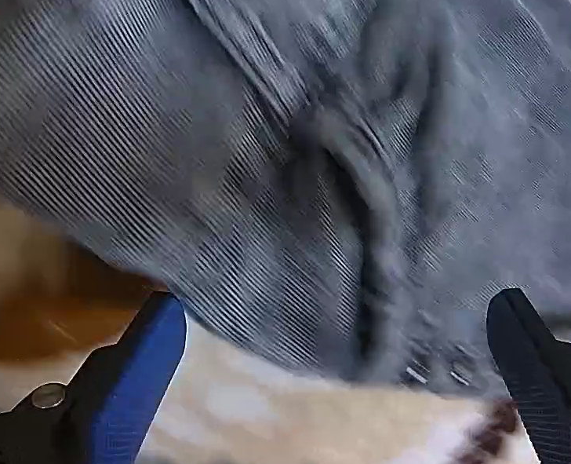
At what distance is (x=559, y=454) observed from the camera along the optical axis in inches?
2.60

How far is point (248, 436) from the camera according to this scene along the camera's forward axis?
0.18 m

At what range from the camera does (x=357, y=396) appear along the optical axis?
0.20 meters

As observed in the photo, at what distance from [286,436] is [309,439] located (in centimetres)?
1.2

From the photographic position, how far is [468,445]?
0.812ft

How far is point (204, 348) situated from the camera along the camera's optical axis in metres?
0.16

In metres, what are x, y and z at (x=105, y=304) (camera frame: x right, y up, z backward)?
(-0.054, -0.023, -0.139)

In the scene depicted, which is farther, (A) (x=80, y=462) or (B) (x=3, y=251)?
(B) (x=3, y=251)

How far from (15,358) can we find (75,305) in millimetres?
26

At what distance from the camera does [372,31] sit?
0.500ft

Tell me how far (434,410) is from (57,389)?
0.20 meters

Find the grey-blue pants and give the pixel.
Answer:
[331, 41]

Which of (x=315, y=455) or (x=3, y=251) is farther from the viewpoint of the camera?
(x=315, y=455)

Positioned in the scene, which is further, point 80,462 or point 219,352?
point 219,352

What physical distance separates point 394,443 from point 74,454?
0.614ft

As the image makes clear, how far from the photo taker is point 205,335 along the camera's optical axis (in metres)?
0.16

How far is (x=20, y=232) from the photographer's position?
0.405 ft

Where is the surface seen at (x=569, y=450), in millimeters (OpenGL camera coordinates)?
(44, -37, -63)
